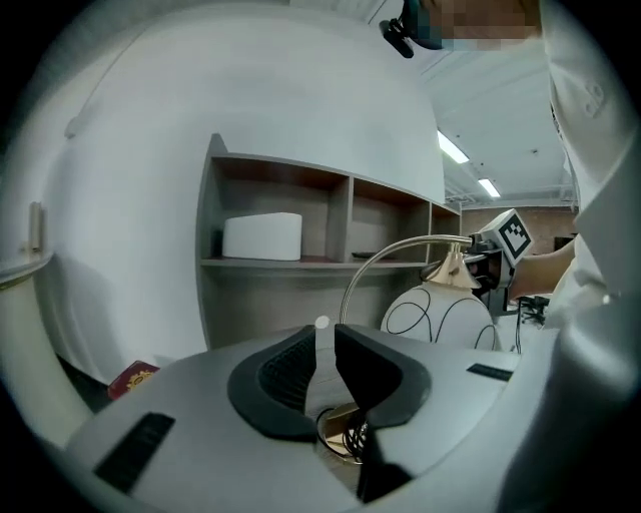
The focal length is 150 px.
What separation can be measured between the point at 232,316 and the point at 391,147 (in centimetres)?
83.6

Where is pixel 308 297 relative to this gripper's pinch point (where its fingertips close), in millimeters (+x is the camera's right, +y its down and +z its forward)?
(-50, 81, 354)

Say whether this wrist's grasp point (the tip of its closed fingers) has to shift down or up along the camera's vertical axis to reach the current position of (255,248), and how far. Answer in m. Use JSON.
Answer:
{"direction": "up", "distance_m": 0.065}

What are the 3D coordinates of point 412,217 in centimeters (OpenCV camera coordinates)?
(33.3, -13.6, 50.4)

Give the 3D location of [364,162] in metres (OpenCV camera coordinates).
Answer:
(0.148, -0.327, 0.478)

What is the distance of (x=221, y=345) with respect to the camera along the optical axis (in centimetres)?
32.6

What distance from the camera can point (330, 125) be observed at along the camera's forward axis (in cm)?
42.3

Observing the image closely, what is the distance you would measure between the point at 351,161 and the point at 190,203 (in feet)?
1.666

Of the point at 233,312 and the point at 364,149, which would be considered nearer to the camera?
the point at 233,312

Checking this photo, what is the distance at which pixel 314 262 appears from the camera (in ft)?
1.108

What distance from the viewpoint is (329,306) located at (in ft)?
1.615

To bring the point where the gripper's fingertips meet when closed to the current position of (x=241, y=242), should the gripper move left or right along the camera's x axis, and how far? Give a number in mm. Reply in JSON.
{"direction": "left", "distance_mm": 179}

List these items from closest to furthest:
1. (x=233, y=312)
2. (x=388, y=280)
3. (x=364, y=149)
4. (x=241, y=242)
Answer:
(x=241, y=242)
(x=233, y=312)
(x=364, y=149)
(x=388, y=280)

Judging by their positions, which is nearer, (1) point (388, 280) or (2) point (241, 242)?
(2) point (241, 242)

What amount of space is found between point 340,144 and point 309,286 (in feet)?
1.573

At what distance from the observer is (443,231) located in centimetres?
59.7

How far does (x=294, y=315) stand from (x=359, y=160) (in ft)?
1.852

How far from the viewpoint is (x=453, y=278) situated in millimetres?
125

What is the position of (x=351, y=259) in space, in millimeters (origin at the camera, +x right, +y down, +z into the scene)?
(82, 12, 423)

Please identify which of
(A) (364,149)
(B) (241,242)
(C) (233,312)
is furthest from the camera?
(A) (364,149)

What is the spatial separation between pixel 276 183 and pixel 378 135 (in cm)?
44.9

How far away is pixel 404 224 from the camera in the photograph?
541 mm

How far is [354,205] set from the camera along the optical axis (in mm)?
486

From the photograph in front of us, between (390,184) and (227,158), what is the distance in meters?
0.395

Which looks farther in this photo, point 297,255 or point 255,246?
point 297,255

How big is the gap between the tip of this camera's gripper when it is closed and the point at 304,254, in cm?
34.9

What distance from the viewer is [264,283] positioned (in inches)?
16.31
